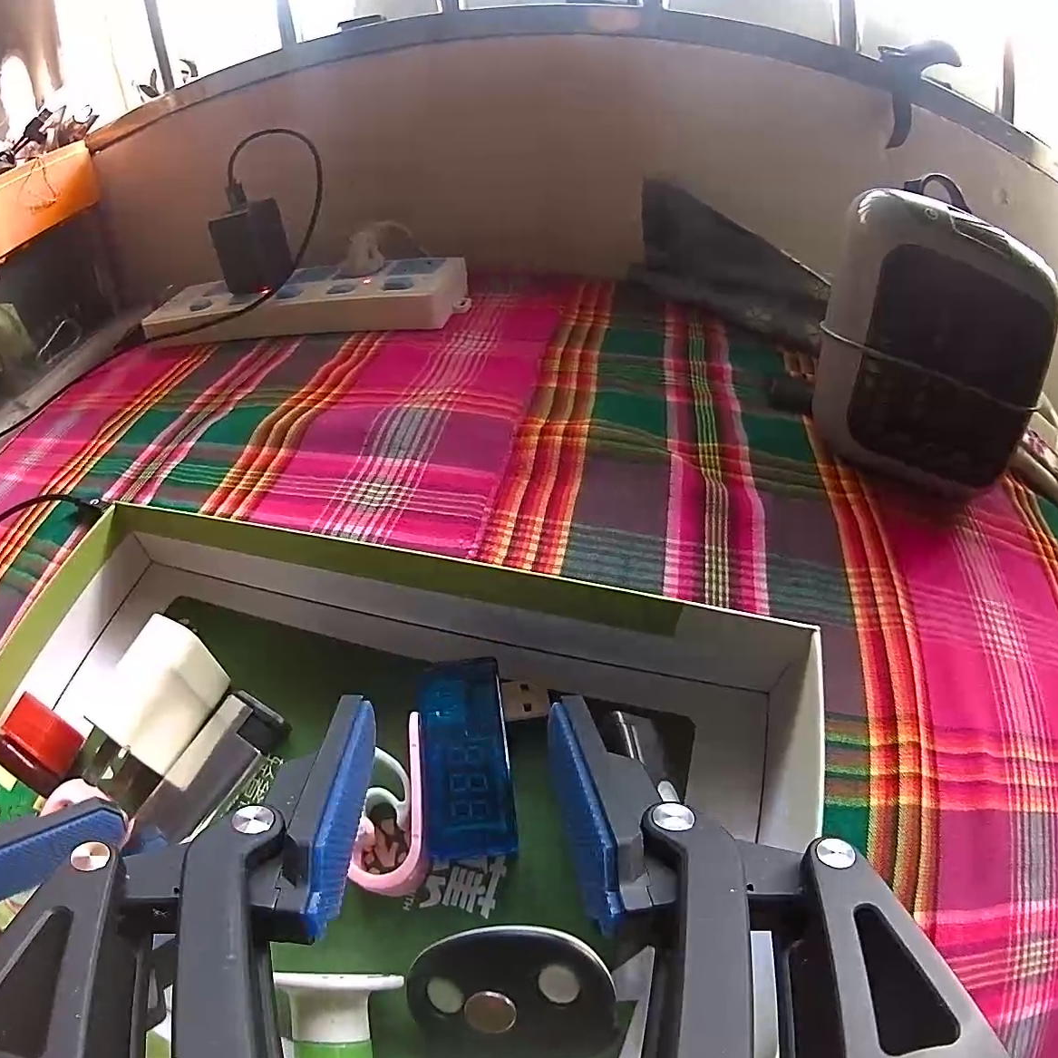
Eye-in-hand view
Q1. To push the bottle at [33, 747] off the farther of the photo's left and right edges, which side of it do I poke, right or left?
A1. Left

Q2. Nudging the box at [749, 677] so it sits nearer the image's vertical centre line means moving it which way, right or left?
A2. Left

Q3. Using a heat-style depth colormap where near is light and far is dark, would the power strip or the bottle at [33, 747] be the darker patch? Answer the bottle at [33, 747] or the power strip.
A3. The power strip

Q4. If the bottle at [33, 747] were stacked directly on top of the power strip, which way would the bottle at [33, 747] have to shift sideways in the image: left or right?
A4. Right

Q5. In a per-half count of items, which half's total, right or left, does the box at [749, 677] not add to?
A5. Left

Q6. Is the claim 'the bottle at [33, 747] is nearer the camera than the power strip' true?
A6. Yes

